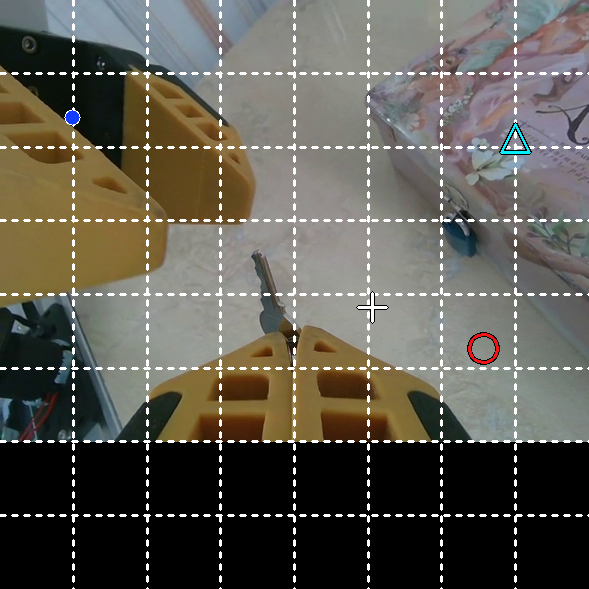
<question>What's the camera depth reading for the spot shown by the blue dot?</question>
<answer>13.3 cm</answer>
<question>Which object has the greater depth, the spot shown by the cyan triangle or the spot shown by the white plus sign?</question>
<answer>the spot shown by the white plus sign</answer>
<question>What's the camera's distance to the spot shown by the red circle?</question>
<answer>24.6 cm</answer>
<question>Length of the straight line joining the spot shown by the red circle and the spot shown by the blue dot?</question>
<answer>27.2 cm</answer>
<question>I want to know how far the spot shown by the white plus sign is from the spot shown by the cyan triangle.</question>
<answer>16.0 cm</answer>
